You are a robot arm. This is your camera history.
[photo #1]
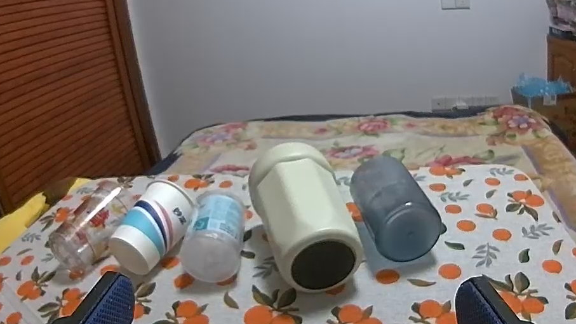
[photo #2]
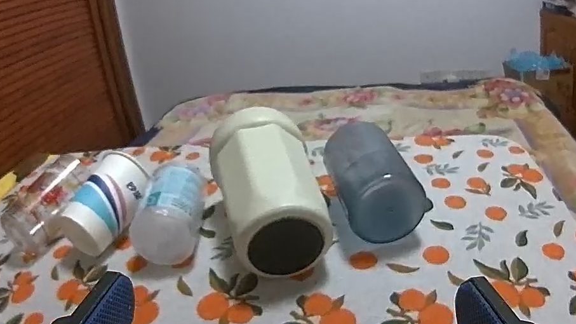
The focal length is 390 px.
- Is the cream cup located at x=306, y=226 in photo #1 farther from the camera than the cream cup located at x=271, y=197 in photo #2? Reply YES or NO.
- YES
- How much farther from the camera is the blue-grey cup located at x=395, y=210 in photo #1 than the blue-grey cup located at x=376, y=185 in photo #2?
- 1.8 inches
